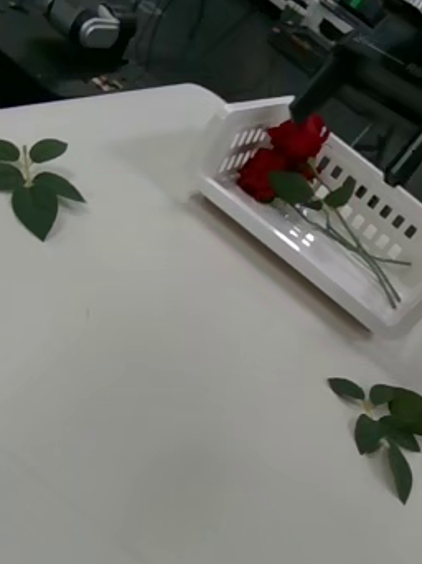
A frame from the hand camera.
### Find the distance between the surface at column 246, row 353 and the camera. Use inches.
26.6 in.

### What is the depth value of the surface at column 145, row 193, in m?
0.832 m.

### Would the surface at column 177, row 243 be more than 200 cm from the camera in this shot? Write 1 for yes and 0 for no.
0

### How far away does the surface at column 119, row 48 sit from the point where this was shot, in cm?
280.6 cm.

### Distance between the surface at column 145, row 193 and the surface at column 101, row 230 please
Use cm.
12.8 cm.

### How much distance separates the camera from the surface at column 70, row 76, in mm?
2496 mm.

